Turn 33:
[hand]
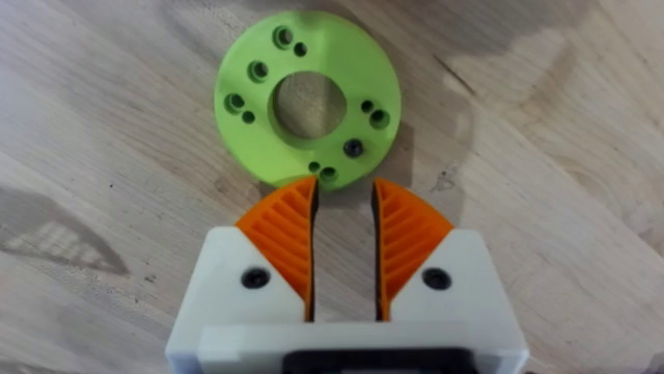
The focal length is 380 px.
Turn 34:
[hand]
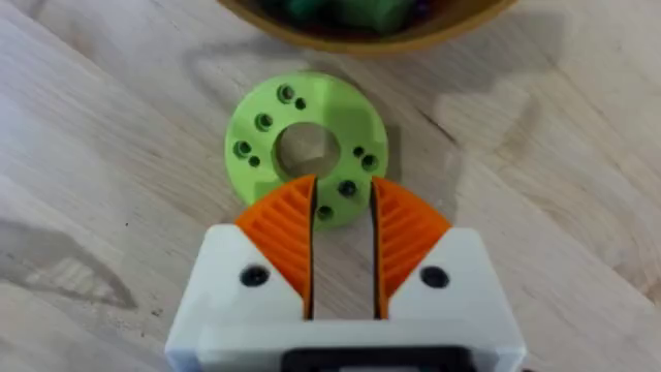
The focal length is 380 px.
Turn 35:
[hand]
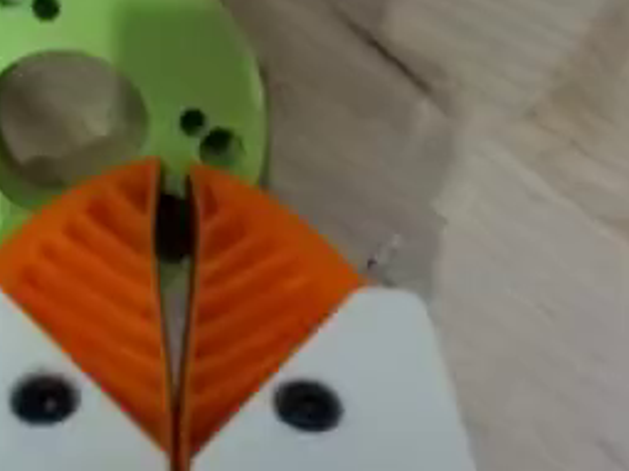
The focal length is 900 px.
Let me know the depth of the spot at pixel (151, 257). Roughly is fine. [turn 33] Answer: 235 mm
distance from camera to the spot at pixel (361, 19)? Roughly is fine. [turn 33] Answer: 184 mm
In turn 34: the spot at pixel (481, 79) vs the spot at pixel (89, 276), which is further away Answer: the spot at pixel (89, 276)
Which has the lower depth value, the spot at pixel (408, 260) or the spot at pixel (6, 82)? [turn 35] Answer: the spot at pixel (6, 82)
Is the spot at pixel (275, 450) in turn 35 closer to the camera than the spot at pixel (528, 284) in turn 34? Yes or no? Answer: yes
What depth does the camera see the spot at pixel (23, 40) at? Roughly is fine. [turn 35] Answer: 180 mm
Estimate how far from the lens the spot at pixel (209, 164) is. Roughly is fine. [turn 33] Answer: 212 mm
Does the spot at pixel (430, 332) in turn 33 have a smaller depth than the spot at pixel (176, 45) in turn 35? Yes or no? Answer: yes
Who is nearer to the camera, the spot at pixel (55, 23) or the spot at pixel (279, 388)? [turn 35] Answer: the spot at pixel (279, 388)
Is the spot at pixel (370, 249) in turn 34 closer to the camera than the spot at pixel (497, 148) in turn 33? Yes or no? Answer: no
